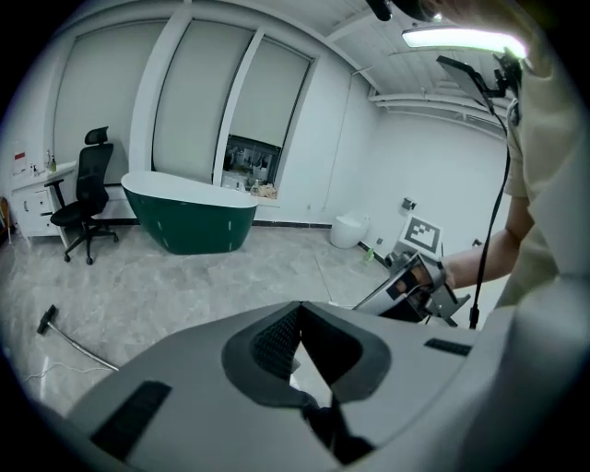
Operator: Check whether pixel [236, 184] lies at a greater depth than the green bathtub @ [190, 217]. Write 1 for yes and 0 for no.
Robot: 1
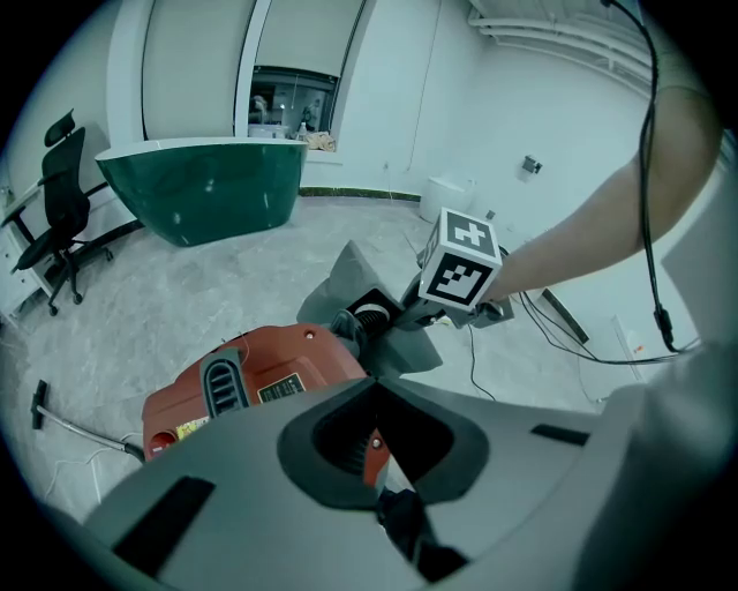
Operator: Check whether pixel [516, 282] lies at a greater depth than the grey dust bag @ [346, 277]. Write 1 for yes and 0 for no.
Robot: 0
